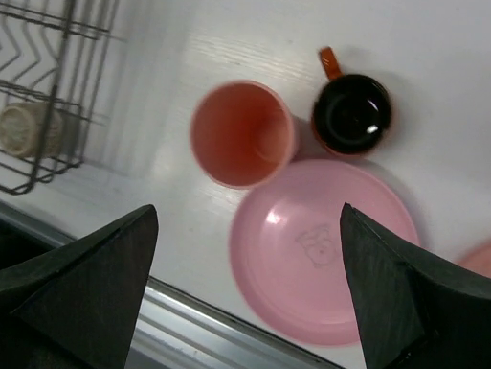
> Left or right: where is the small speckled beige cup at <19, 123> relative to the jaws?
Confirmed: left.
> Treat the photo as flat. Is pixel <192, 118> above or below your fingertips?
Pixel <192, 118> appears above the fingertips in the photo.
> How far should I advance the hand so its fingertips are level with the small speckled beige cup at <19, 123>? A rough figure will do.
That'd be 24 cm.
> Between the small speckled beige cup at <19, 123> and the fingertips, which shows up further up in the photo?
In the photo, the small speckled beige cup at <19, 123> appears further up.
